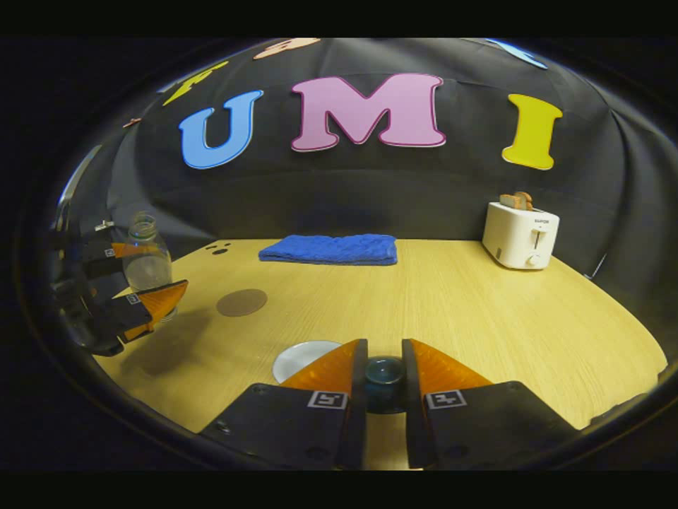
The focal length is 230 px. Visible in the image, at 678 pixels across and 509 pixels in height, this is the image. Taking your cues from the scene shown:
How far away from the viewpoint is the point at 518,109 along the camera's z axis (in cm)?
34.0

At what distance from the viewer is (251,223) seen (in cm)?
75.9

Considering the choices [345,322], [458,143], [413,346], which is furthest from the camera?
[458,143]

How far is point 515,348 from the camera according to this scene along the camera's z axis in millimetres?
207

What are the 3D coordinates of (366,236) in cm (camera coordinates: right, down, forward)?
(8.1, -6.2, 67.9)

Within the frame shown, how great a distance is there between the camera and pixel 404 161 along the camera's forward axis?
0.544 metres

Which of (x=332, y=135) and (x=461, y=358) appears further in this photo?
(x=332, y=135)

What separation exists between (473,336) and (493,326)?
4.4 centimetres

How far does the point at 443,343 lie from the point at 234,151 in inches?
30.55

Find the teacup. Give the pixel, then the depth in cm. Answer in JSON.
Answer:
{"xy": [385, 375], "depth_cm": 10.1}

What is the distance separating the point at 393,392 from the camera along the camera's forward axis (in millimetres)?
93

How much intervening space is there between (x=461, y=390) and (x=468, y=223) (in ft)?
2.203

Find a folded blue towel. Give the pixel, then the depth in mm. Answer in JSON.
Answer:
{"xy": [329, 249], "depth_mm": 623}

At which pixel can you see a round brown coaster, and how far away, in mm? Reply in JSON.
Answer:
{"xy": [241, 302], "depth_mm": 411}

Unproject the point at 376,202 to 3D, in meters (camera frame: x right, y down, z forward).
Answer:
(0.104, -0.172, 0.636)

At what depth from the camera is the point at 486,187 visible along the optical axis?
522 millimetres

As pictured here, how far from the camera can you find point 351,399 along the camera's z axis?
2.85 inches

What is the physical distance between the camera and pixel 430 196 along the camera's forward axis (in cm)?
58.7

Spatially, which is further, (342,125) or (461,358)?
(342,125)

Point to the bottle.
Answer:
(144,258)

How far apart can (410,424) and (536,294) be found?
44.4 cm

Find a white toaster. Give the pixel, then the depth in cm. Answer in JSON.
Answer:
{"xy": [520, 235], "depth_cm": 38.5}
